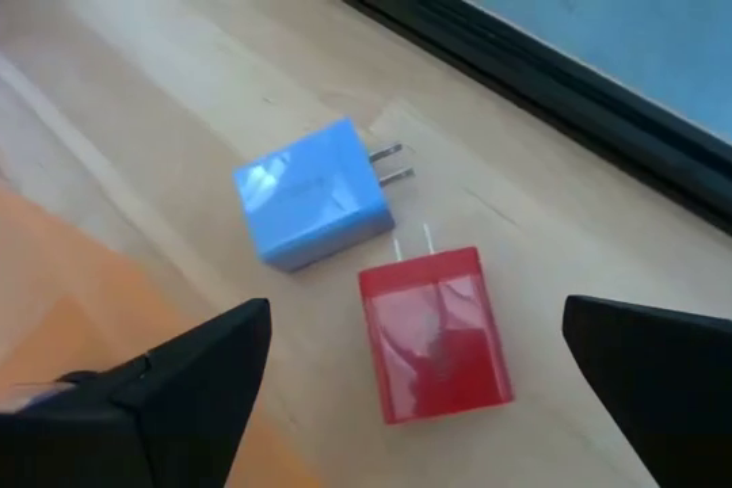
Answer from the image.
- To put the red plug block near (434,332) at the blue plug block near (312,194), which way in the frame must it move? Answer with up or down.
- Up
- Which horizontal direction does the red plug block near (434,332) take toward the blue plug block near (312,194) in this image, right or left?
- Left
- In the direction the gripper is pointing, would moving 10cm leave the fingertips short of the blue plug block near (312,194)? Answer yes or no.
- No
